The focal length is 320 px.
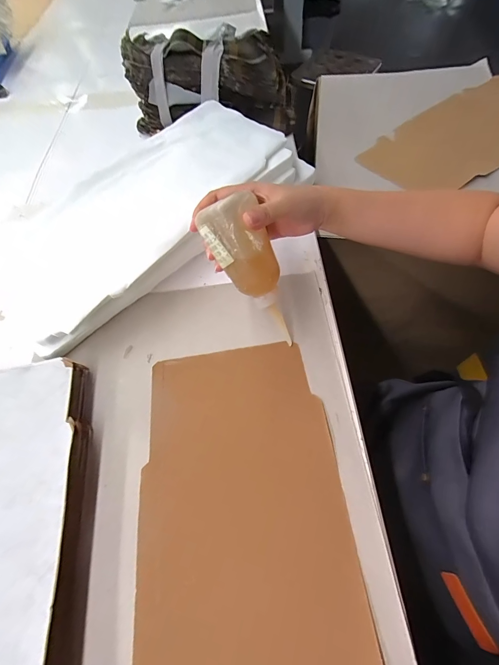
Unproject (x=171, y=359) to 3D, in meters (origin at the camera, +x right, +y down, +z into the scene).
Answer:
(-0.092, 0.031, 0.385)

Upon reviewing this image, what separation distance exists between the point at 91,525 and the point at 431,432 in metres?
0.38

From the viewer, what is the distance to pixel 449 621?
1.039 ft

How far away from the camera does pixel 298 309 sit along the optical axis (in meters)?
0.40

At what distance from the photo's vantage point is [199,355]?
15.13 inches

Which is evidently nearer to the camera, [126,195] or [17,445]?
[17,445]

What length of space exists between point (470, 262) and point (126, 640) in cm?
52.5

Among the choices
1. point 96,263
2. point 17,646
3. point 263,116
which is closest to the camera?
point 17,646

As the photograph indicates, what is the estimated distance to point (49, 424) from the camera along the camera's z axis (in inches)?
13.11

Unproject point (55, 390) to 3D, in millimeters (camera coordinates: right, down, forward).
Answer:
(-205, 61, 350)

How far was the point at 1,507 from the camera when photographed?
0.985ft

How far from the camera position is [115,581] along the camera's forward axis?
0.30 meters

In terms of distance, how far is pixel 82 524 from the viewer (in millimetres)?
306

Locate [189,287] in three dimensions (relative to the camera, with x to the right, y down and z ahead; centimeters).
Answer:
(-8.0, -6.2, 43.5)

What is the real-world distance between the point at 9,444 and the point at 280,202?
1.181 feet

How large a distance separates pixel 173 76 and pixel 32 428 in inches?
21.98

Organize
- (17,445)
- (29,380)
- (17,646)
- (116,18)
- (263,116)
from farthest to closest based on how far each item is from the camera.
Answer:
(116,18) > (263,116) > (29,380) > (17,445) > (17,646)

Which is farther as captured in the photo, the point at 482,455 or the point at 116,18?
the point at 116,18

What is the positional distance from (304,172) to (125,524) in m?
0.51

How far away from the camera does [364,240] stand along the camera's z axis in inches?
15.72

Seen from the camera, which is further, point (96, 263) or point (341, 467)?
point (96, 263)

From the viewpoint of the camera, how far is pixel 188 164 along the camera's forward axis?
0.47m

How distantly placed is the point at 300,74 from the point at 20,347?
139.6 centimetres
